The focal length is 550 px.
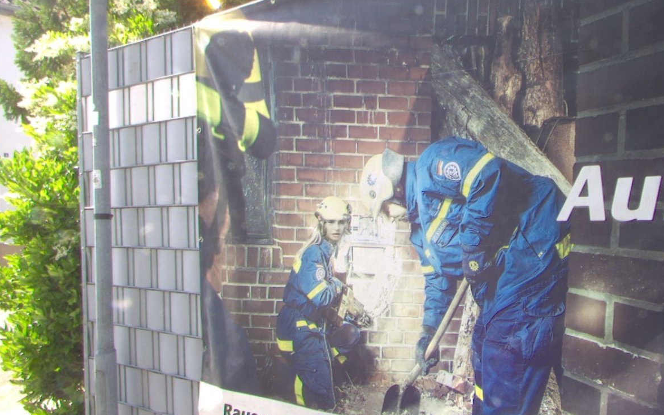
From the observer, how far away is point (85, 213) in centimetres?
325

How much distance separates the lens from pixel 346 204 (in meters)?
2.17

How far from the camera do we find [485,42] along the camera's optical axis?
1.72m

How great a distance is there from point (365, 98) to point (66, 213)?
7.92ft

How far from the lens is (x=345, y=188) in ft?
7.12

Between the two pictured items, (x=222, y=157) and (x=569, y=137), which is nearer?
(x=569, y=137)

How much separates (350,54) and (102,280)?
172cm

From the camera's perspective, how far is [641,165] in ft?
4.60

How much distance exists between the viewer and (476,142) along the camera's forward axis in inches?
69.2

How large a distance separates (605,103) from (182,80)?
1980 mm

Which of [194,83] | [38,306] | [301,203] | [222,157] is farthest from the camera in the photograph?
[38,306]

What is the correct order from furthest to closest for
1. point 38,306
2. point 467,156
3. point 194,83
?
point 38,306
point 194,83
point 467,156

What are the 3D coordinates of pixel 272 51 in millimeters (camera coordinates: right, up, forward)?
(-238, 623, 2376)

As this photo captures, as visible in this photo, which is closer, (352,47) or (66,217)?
(352,47)

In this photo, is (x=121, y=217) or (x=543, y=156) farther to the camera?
(x=121, y=217)

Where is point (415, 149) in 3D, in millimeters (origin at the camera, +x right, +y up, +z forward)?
(295, 194, 1925)

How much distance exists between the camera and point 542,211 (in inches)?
65.2

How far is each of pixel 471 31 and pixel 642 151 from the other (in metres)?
0.69

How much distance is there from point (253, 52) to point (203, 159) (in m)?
0.52

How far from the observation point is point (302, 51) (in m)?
2.22

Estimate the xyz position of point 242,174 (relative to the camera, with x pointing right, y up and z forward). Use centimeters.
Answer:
(-38, 14, 248)

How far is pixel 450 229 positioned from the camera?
182 centimetres

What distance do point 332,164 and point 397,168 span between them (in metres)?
0.29
